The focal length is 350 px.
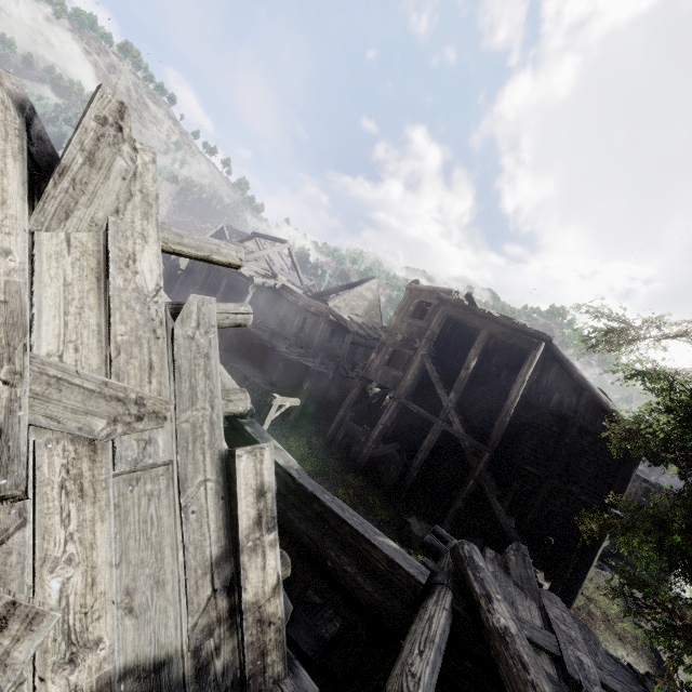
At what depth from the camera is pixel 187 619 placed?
2.37m

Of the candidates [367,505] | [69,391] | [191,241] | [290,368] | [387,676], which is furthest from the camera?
[290,368]

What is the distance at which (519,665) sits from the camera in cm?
359

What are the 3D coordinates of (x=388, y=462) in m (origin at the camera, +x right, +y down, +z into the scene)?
(2.08, 5.67, 16.88)

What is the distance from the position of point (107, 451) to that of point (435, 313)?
16.5 m

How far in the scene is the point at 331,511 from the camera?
5.26 meters

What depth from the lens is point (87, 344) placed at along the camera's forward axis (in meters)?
2.28

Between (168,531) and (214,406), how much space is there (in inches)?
36.0

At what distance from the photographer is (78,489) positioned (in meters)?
2.07

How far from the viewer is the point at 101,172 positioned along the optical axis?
2.42 m

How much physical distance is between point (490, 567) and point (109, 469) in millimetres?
6791

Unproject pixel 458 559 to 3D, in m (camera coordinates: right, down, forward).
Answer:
(1.64, 3.10, 5.02)

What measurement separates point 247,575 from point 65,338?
2.14 m

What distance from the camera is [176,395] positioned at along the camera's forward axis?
2598 millimetres

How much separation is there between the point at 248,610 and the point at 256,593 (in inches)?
4.7

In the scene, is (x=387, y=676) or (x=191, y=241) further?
(x=387, y=676)

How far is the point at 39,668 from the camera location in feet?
5.90

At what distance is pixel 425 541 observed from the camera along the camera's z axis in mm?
6273

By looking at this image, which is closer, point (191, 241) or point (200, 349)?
point (200, 349)

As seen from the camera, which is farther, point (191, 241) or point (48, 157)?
point (191, 241)

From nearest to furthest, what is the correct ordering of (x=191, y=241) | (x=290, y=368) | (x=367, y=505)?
(x=191, y=241) < (x=367, y=505) < (x=290, y=368)

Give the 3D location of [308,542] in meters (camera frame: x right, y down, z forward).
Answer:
(-0.58, 3.03, 5.34)

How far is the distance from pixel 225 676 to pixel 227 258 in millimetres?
3321
